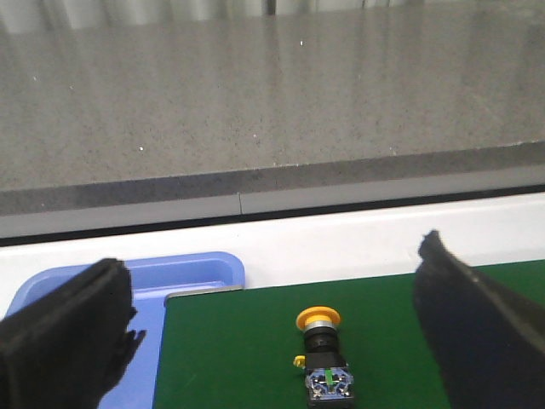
1. What's the z-distance of the spot at (523, 278) from the camera, in centimetres? Return JSON.
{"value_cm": 40.5}
2. Please tell me the depth of the button located at (324, 353) as seen from the camera. (in centimetres) Return JSON.
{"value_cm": 32.4}
3. So how much further back is the spot at (445, 57) than the spot at (61, 387), then, in centimetres? Return JSON.
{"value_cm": 71.3}
4. how much further back is the spot at (154, 107) compared to the spot at (88, 301)
(in centimetres) Return JSON.
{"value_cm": 59.2}
5. Work out how far the blue tray located at (171, 282) is from the camera's viewpoint. (in centimetres) Return JSON.
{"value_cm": 50.0}
6. Calculate the distance from the spot at (24, 260) to the blue tray located at (171, 282). (in centimetres) Return JSON.
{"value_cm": 20.8}
7. From where this photo was taken, how far away is the spot at (364, 53), in centimetres? Return JSON.
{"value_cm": 82.7}
8. How far back from the lens is the spot at (24, 260), in centimetres? Return JSON.
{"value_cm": 54.9}
